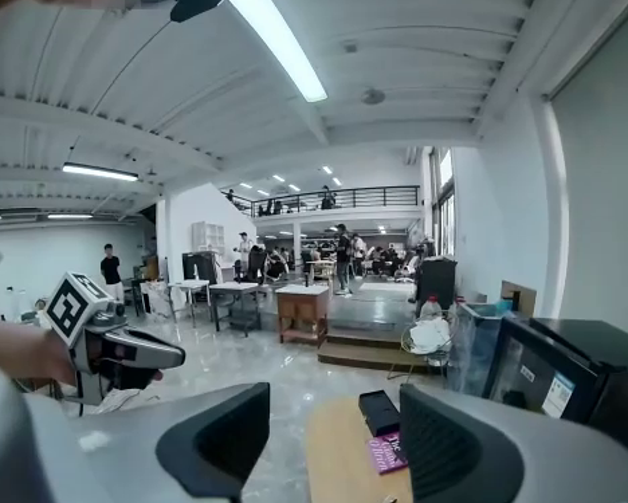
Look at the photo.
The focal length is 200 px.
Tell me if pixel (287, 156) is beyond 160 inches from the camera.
no
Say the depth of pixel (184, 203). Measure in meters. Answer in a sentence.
Pixel (184, 203) is at a depth of 4.356 meters.
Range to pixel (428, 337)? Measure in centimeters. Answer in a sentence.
The camera sees pixel (428, 337) at a depth of 138.0 centimeters.
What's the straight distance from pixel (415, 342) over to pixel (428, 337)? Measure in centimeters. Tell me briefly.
Straight-line distance, pixel (415, 342) to pixel (428, 337): 12.1 centimeters.
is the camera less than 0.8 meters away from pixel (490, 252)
no
